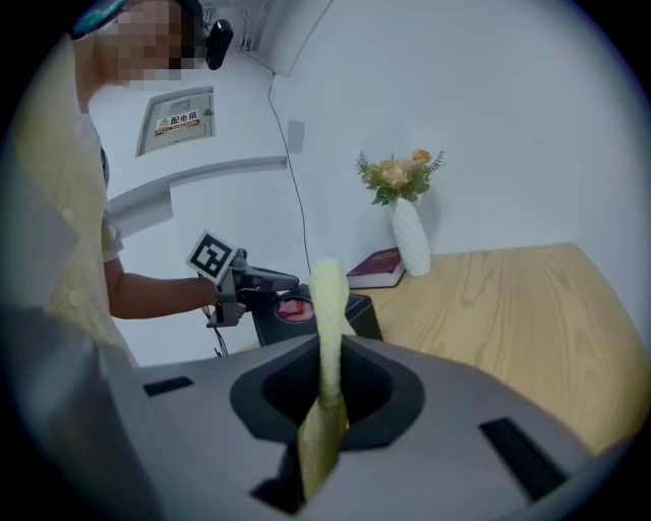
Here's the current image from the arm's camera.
Tell me the distance from the camera to the box near 361,316.
=> 173 mm
How far back from the lens is the spot at pixel 455,265?
=> 327 mm
Point to any cloth.
=> 328,300
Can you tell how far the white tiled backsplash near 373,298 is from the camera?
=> The camera can't see the white tiled backsplash from here.
